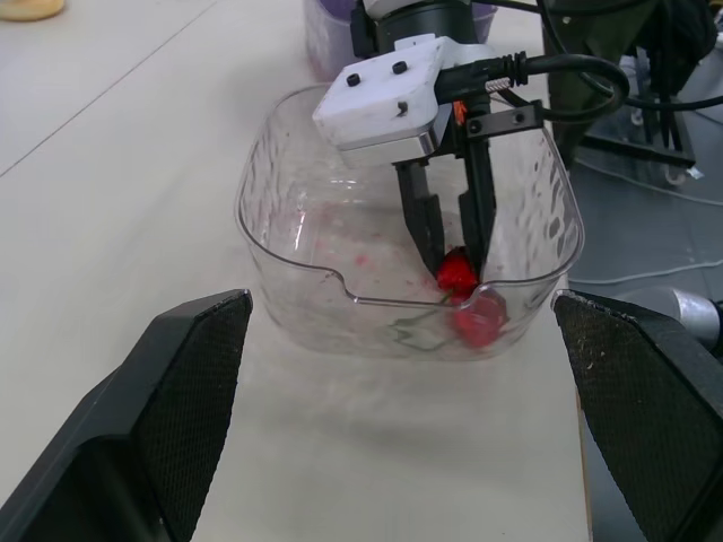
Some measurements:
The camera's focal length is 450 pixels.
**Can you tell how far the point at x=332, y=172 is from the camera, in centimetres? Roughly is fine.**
About 32 centimetres

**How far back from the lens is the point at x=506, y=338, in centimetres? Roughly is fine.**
About 22 centimetres

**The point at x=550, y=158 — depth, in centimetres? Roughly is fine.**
About 23 centimetres

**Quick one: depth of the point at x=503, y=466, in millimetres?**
About 199 millimetres

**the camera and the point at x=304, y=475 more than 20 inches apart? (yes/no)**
No

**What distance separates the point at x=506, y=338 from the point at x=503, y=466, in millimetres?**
About 60 millimetres

